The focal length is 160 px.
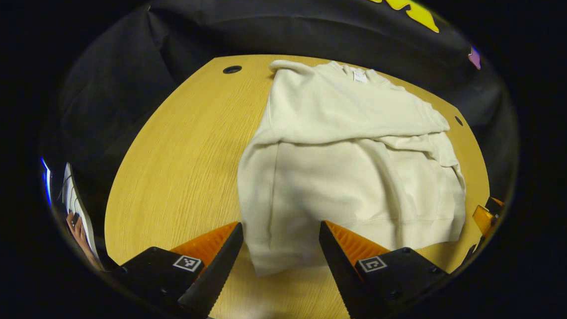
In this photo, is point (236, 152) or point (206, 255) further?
point (236, 152)

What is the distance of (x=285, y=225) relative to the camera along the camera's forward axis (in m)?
0.163

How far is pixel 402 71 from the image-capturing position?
0.370 metres

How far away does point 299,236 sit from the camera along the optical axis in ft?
0.518

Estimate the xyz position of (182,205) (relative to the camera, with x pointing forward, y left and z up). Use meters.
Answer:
(0.180, 0.141, -0.072)

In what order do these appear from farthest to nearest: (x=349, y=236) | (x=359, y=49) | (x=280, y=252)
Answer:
(x=359, y=49), (x=280, y=252), (x=349, y=236)

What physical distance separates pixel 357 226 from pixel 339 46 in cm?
56.6

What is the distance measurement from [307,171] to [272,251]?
116mm

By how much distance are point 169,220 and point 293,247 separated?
0.175 metres

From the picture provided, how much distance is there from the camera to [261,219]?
163 mm

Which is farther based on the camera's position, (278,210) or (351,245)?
(278,210)

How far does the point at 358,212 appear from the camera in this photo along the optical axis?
16.3cm

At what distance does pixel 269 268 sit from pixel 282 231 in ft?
0.176

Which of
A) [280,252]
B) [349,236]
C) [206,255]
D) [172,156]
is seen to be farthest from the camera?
[172,156]

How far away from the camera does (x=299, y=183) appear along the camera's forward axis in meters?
0.184

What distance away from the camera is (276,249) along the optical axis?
15.0cm

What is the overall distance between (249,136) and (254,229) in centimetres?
15.0

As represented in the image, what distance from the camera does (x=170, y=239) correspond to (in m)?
0.152

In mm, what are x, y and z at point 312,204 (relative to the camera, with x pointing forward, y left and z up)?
(171, -33, -58)

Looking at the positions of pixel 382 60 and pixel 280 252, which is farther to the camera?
pixel 382 60

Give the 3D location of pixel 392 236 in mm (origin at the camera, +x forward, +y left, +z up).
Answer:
(143, -138, -111)

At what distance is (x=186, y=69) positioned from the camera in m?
0.517
